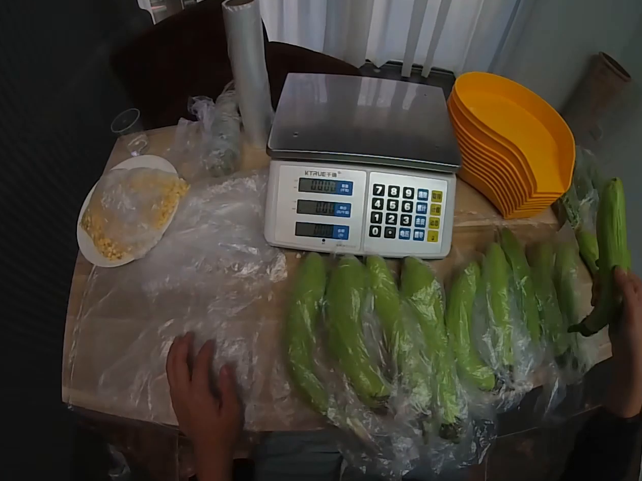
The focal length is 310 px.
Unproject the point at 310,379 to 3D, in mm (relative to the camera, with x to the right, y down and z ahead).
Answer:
(-15, 171, 361)

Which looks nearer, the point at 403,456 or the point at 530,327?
the point at 403,456

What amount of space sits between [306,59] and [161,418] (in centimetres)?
163.6

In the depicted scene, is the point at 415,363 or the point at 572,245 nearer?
the point at 415,363

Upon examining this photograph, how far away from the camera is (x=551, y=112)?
46.7 centimetres

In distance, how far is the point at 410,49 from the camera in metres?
1.67

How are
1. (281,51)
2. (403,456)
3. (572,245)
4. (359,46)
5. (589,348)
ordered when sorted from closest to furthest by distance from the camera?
(403,456), (589,348), (572,245), (281,51), (359,46)

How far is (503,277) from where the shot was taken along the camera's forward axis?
0.42 metres

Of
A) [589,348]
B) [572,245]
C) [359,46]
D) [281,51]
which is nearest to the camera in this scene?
[589,348]

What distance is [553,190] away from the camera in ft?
1.38

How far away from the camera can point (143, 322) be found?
430mm

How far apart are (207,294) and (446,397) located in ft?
1.22

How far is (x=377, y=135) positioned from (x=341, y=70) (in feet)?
1.82

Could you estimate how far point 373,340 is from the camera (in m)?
0.39

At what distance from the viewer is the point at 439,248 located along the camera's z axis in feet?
1.47

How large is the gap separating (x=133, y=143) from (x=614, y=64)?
225.9 cm

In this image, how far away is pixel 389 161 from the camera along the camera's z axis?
430mm

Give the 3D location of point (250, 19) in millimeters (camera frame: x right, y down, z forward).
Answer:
(-105, -309, 352)

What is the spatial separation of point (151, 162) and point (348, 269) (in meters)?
0.45

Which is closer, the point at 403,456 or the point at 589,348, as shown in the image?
the point at 403,456

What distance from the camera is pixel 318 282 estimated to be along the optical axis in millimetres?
426

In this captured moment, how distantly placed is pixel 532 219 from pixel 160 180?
71.7cm

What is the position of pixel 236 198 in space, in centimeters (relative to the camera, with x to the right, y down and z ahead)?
(-13.9, -6.9, 50.2)
